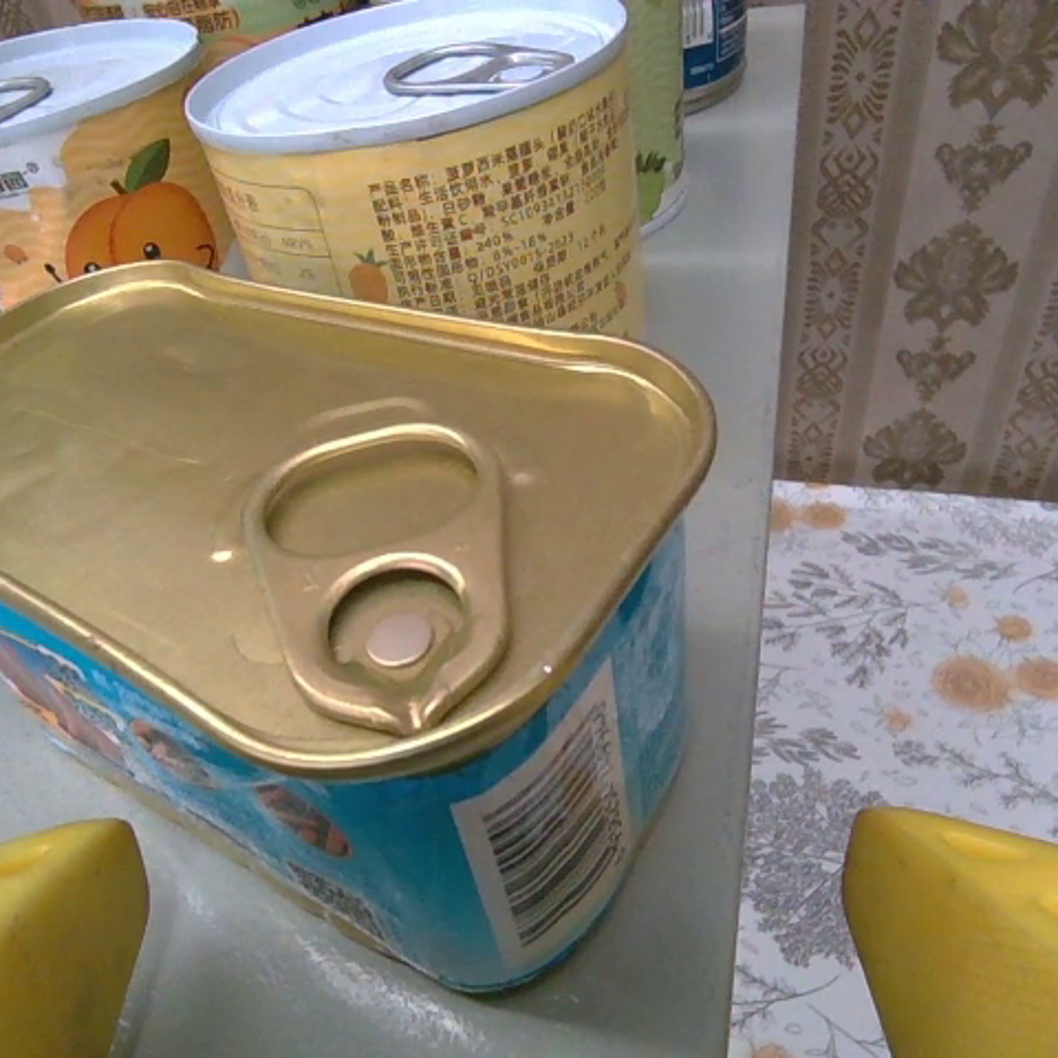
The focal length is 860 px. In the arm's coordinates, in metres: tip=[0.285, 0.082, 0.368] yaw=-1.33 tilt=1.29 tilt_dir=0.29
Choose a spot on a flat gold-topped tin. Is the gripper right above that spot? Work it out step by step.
Flat gold-topped tin: pixel (239, 532)
Where the gripper would land: (495, 856)
Gap right in the picture ≈ -0.015 m
Gap up in the picture ≈ 0.010 m
Picture right, in the arm's axes = (cos(yaw), sin(yaw)) = (cos(-1.33), sin(-1.33)) = (0.238, -0.971)
Picture up, in the arm's axes = (-sin(yaw), cos(yaw)) = (0.971, 0.238)
Move = gap right * picture right + gap up * picture up = -0.015 * (0.238, -0.971) + 0.010 * (0.971, 0.238) = (0.006, 0.017) m
Target = tip + move = (0.285, 0.082) + (0.006, 0.017) = (0.291, 0.099) m
Length of the move = sqrt(0.006^2 + 0.017^2) = 0.018 m
Lined up (within 0.02 m)? 0.018 < 0.02, so yes
